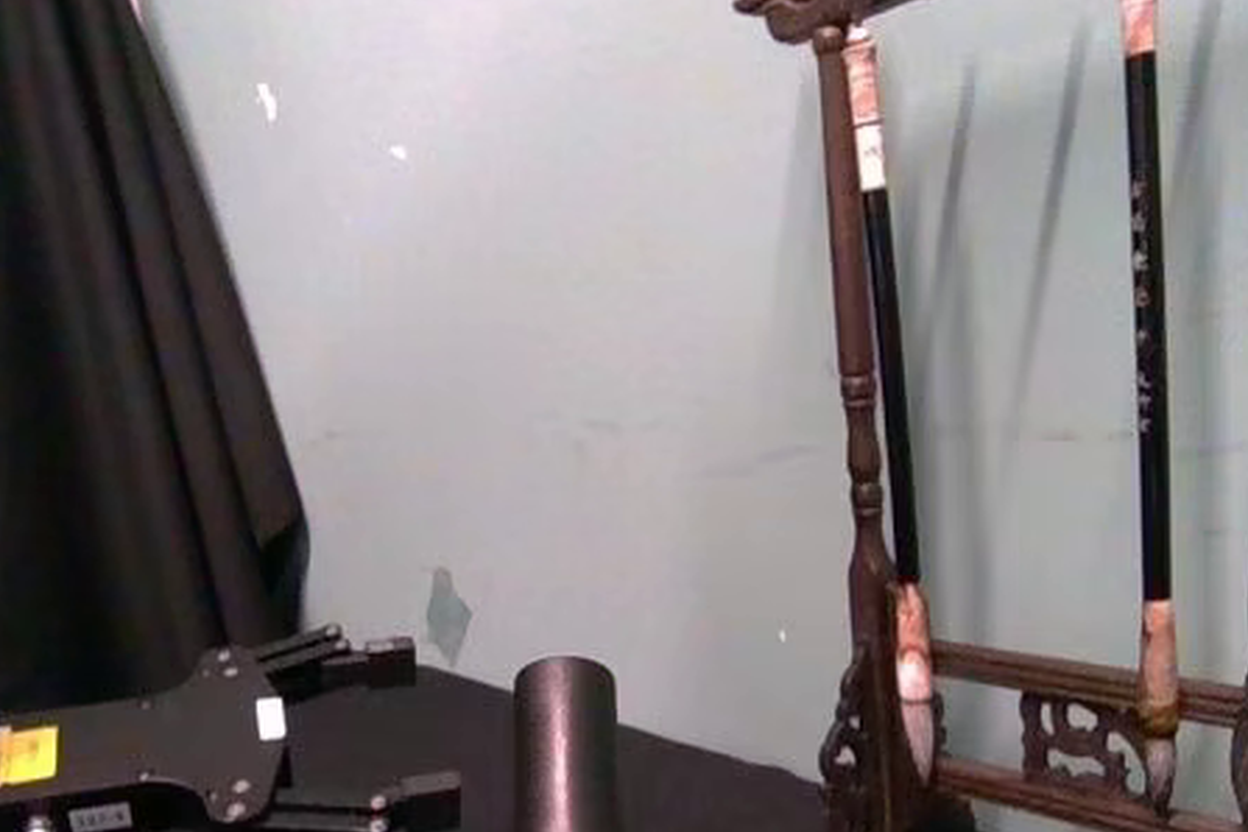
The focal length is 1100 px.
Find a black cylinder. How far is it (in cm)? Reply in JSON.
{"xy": [568, 805], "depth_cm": 16.4}
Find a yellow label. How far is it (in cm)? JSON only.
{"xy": [20, 755], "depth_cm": 34.2}
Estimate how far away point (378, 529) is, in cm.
88.2
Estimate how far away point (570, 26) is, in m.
0.569
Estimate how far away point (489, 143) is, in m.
0.647
